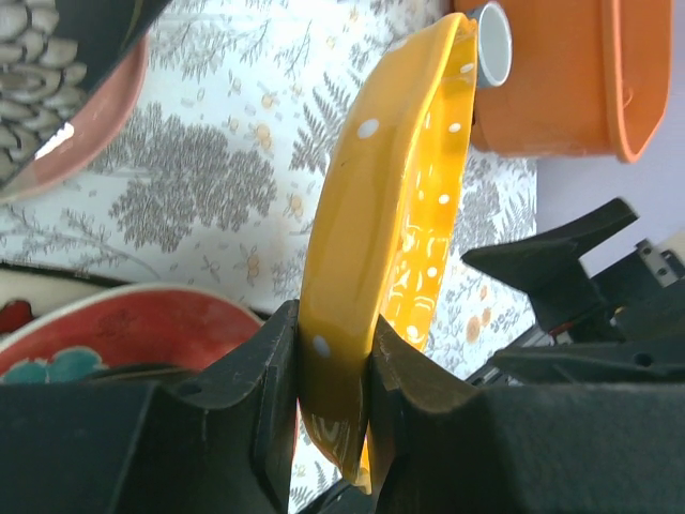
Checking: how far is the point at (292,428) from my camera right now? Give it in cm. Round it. About 12 cm.
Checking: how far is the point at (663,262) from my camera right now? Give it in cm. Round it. About 28 cm.
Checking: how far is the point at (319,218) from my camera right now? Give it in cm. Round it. About 11 cm.
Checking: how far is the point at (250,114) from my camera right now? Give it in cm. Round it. About 30 cm.
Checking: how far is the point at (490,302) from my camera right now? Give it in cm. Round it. About 61 cm.
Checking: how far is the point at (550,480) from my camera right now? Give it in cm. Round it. About 3 cm.
